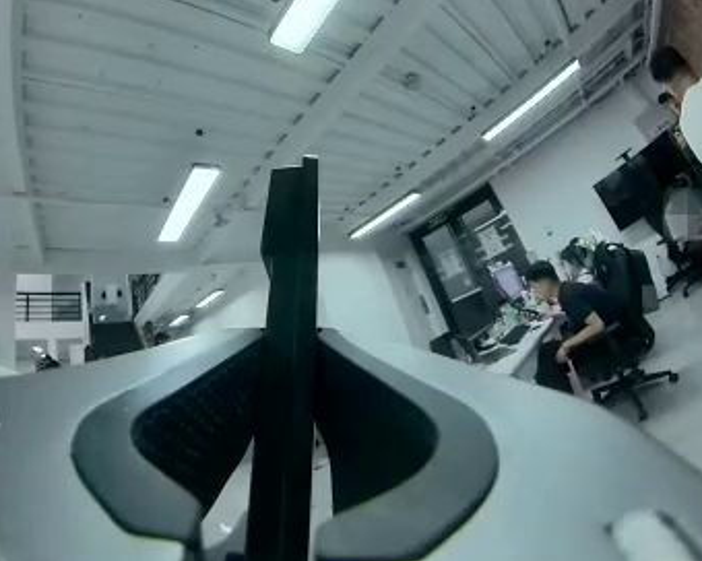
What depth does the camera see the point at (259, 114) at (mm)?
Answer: about 2041 mm
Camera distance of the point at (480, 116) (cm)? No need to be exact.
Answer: about 323 cm
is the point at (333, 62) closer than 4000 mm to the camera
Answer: yes
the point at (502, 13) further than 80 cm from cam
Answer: yes
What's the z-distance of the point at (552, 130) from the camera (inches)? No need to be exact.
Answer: about 146 in
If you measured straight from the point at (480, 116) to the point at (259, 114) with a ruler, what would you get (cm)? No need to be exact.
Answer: about 260 cm
